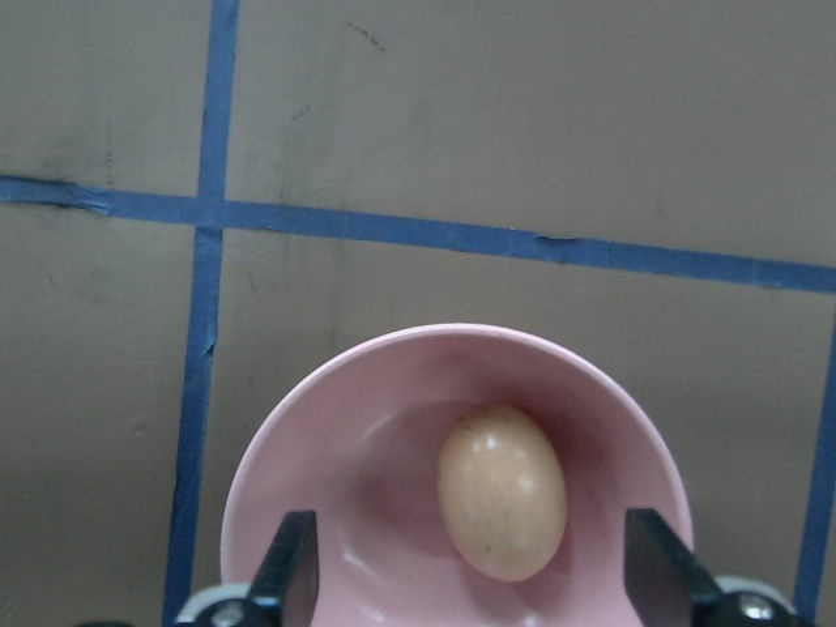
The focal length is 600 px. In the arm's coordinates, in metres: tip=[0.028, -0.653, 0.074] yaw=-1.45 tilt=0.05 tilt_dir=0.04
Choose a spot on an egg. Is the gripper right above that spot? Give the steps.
Egg: at (503, 491)
Spot straight below the gripper: (459, 489)
Error right in the picture ≈ 0.014 m
Error up in the picture ≈ 0.000 m
Picture right, in the arm's axes = (cos(yaw), sin(yaw)) = (cos(-1.45), sin(-1.45)) = (0.121, -0.993)
Picture up, in the arm's axes = (-sin(yaw), cos(yaw)) = (0.993, 0.121)
Move = error right × picture right + error up × picture up = 0.014 × (0.121, -0.993) + 0.000 × (0.993, 0.121) = (0.002, -0.014) m
Target = tip + move = (0.028, -0.653) + (0.002, -0.014) = (0.030, -0.667) m
Distance to move = √(0.002² + (-0.014)²) = 0.014 m
Lined up (within 0.02 m)? 0.014 < 0.02, so yes
